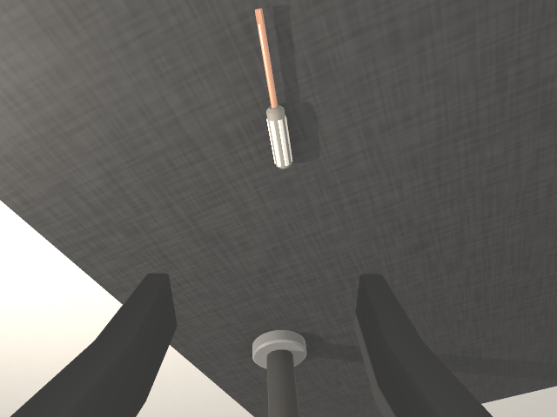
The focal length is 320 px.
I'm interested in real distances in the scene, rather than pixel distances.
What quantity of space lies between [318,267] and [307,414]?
0.468 meters

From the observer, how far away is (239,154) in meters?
0.330

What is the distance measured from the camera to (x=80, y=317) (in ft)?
4.968

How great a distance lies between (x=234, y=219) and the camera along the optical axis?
0.379m

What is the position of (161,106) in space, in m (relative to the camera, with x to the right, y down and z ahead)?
(-0.108, -0.094, 0.297)

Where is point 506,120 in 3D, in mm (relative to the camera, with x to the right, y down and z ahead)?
(233, -90, 329)

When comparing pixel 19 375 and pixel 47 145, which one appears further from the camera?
pixel 19 375

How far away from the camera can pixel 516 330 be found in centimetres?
56.7

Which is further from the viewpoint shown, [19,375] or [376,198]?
[19,375]

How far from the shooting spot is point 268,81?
0.279 m

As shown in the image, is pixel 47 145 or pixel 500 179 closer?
pixel 47 145

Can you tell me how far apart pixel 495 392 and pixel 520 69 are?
72.3 cm

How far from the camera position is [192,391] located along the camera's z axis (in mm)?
2004

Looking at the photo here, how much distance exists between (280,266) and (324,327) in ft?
0.531

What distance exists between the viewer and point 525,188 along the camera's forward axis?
1.253 feet

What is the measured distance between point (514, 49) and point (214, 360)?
58.6 centimetres

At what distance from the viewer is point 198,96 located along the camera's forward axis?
0.964ft
